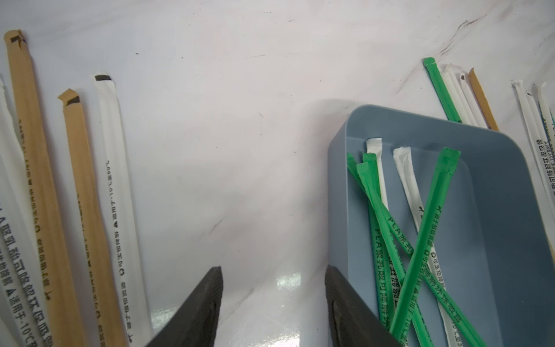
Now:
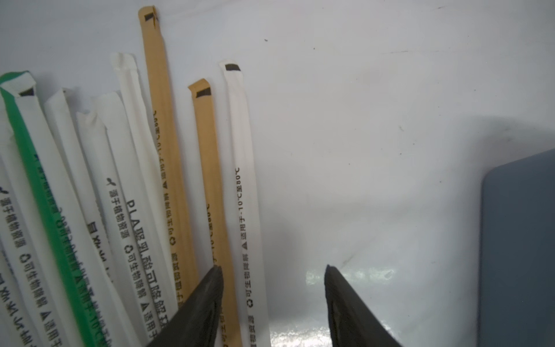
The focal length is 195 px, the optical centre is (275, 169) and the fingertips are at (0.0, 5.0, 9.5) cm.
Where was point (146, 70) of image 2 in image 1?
[11, 86]
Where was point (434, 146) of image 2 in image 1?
[288, 125]
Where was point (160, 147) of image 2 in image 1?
[25, 150]
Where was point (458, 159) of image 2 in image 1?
[308, 133]
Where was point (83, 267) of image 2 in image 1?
out of view
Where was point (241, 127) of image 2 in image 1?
[112, 127]
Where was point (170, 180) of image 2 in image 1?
[35, 177]
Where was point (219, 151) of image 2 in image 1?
[91, 149]
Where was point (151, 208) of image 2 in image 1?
[17, 203]
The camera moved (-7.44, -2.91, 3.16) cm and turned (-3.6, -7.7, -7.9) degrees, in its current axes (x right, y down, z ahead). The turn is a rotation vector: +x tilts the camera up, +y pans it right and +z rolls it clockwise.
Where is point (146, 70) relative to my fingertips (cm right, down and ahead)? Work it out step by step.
Match in image 1: (11, 86)
Lens distortion: small
Corrected for the turn = (11, 86) rotated by (3.6, 7.7, 7.9) degrees = (80, 55)
Shift in x = 80 − 146 = -66 px
Pixels from centre = 80 − 275 = -195 px
Depth = (focal length × move right − pixels from centre × move ahead) / shift = (195 × (-7.44) − (-195) × 3.16) / (-66) = (-1450.8 − (-616.2)) / (-66) = -834.6 / (-66) = 12.6 cm
Right of the camera ≈ -8.4 cm
Down from the camera ≈ -6.0 cm
From the fingertips = (right, down, depth) − fingertips = (-8.4, -6.0, 12.6) − (0.0, 5.0, 9.5) = (-8.4, -11.0, 3.1) cm
Between the fingers? no
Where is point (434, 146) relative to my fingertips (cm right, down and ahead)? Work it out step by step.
Match in image 1: (288, 125)
Lens distortion: small
Corrected for the turn = (288, 125) rotated by (3.6, 7.7, 7.9) degrees = (322, 115)
Shift in x = 322 − 434 = -112 px
Pixels from centre = 322 − 275 = 47 px
Depth = (focal length × move right − pixels from centre × move ahead) / shift = (195 × (-7.44) − 47 × 3.16) / (-112) = (-1450.8 − 148.52) / (-112) = -1599.32 / (-112) = 14.3 cm
Right of the camera ≈ 11.8 cm
Down from the camera ≈ -1.6 cm
From the fingertips = (right, down, depth) − fingertips = (11.8, -1.6, 14.3) − (0.0, 5.0, 9.5) = (11.8, -6.6, 4.8) cm
Between the fingers? no
